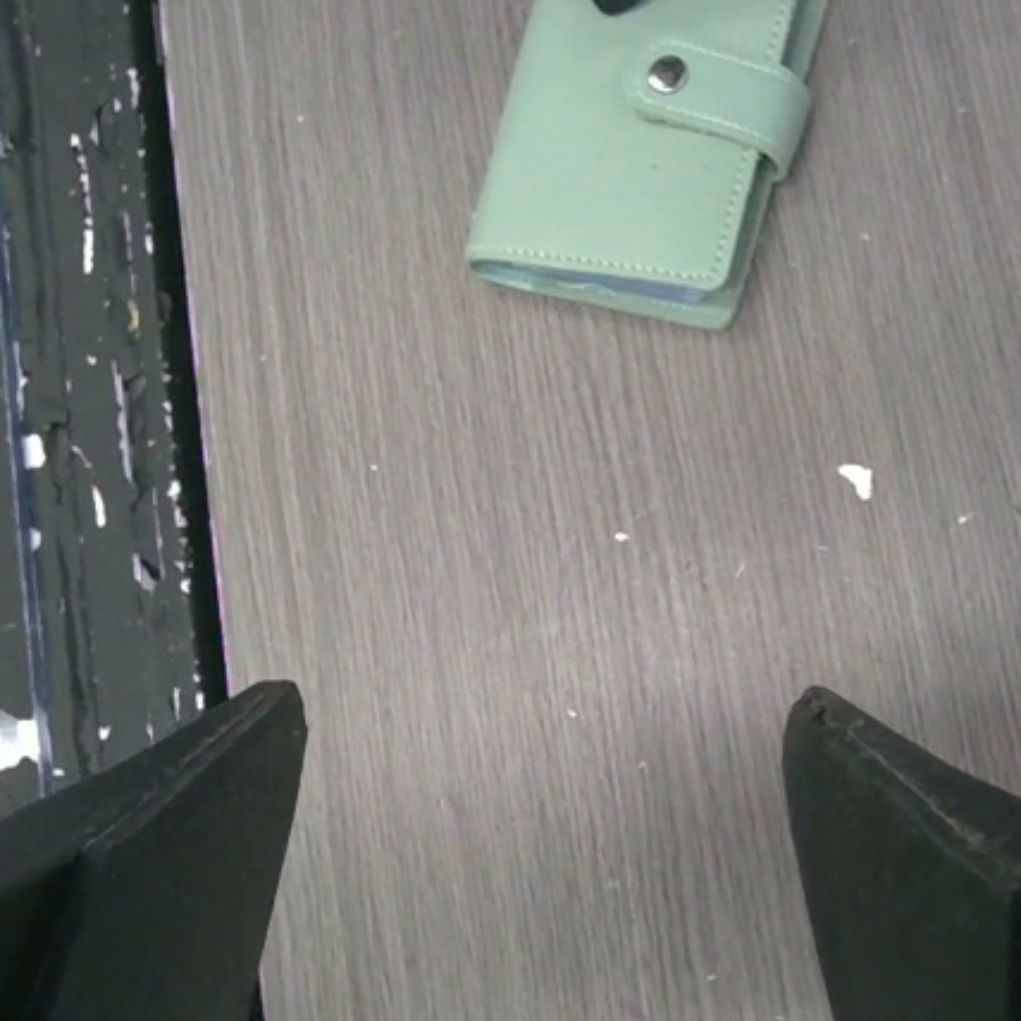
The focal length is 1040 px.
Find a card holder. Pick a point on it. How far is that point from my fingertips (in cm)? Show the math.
Where the fingertips would meet: pixel (534, 710), depth ≈ 14.9 cm
Card holder: pixel (654, 101), depth ≈ 26.2 cm
Forward = object depth − fingertip depth = 26.2 − 14.9 = 11.3 cm
Right of the fingertips ≈ 2.8 cm
Down from the fingertips ≈ -14.2 cm
Distance = √(forward² + right² + down²) = √(11.3² + 2.8² + (-14.2)²) = 18.4 cm
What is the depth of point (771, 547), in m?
0.267
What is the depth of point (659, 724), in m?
0.272
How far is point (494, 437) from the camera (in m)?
0.292
